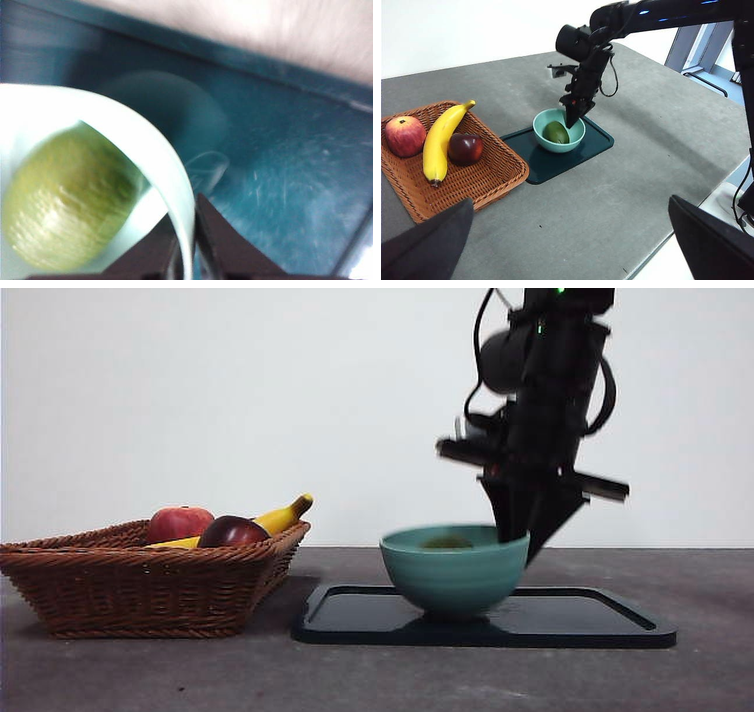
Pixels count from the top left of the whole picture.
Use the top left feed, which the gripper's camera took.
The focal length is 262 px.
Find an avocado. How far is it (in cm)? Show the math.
Pixel: (65, 204)
Edge pixels: (21, 163), (112, 238)
Size in the image = √((112 − 21)² + (238 − 163)²) = 118 px
Real size ≈ 5.0 cm
Distance from the camera = focal length × real size / size in the image = 262 × 5.0 / 118 = 11.1 cm
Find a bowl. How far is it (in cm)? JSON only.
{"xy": [146, 146], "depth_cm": 10.3}
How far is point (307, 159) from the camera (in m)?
0.14
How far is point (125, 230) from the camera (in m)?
0.14
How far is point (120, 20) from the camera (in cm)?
14.2
